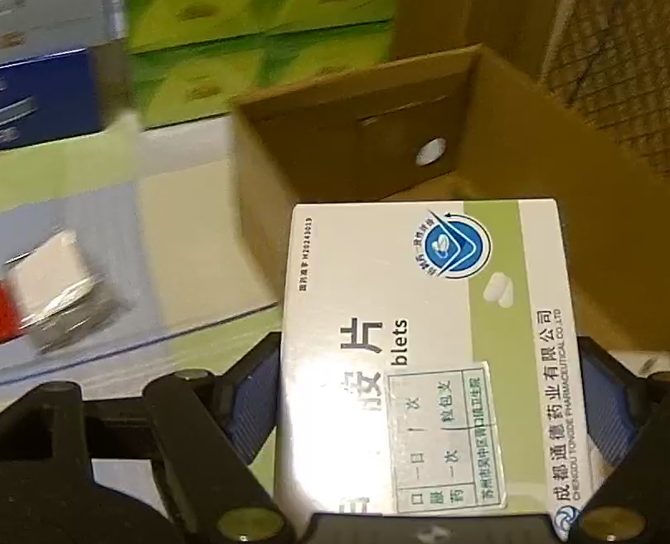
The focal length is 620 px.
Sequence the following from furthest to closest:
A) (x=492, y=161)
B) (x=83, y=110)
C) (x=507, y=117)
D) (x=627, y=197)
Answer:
(x=83, y=110), (x=492, y=161), (x=507, y=117), (x=627, y=197)

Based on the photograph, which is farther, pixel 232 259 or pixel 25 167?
pixel 25 167

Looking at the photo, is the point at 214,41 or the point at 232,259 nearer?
the point at 232,259

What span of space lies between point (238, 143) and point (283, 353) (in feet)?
0.900

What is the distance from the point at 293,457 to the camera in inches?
5.17

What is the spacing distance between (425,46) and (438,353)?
87.1 cm

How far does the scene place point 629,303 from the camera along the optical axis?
0.411 meters

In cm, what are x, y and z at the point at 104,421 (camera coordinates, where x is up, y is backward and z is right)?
(-2.5, -9.4, -3.8)

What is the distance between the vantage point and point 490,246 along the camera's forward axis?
5.77 inches

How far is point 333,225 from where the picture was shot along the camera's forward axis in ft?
0.507

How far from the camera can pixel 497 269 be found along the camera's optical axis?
14.4 cm

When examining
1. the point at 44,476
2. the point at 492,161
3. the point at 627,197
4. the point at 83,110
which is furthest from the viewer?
the point at 83,110

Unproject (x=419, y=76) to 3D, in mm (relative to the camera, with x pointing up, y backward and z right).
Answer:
(146, -444, 61)

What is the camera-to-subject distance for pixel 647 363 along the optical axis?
1.187 feet

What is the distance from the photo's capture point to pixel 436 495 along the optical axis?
0.407 ft

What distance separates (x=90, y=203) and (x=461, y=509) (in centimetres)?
45.8

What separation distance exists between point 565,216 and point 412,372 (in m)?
0.348

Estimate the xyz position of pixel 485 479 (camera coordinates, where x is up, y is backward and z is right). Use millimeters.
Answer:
(-45, -124, 30)

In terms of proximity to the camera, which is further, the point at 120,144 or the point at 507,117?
the point at 120,144

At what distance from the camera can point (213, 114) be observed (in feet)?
1.920

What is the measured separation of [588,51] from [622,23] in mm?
80

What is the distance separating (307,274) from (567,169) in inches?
12.99

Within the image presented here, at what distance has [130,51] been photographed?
508 mm
